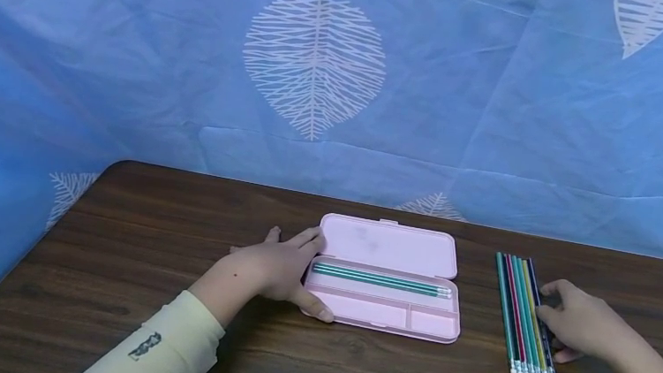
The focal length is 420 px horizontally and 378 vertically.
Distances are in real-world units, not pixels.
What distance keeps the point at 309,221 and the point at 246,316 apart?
176 mm

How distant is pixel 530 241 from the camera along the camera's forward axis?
2.274 feet

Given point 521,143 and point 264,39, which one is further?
point 521,143

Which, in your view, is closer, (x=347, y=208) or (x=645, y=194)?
(x=645, y=194)

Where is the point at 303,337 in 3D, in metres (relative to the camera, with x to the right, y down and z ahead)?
(-0.034, 0.202, 0.526)

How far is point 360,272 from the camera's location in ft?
1.92

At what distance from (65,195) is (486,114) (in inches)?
22.98

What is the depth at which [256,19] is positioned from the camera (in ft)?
1.41

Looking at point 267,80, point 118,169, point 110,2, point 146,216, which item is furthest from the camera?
point 118,169

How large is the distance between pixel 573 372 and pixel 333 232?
355 millimetres

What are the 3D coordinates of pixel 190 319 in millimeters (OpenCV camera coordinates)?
(-129, 135, 397)

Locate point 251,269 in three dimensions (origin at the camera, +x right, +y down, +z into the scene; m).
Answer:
(-0.082, 0.093, 0.438)

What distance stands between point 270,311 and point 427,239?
0.25m

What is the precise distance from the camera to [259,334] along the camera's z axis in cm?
52.1

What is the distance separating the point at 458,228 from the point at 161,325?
0.46 metres

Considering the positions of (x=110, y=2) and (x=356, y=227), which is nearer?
(x=110, y=2)

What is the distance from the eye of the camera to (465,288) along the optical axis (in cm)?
60.4

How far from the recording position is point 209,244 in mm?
601

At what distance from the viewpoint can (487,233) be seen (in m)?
0.69

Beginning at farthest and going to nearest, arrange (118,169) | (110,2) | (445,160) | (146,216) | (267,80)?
(118,169) > (146,216) > (445,160) > (267,80) > (110,2)

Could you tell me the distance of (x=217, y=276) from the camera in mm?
434

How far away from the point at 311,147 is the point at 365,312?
25.3cm

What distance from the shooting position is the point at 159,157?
673mm
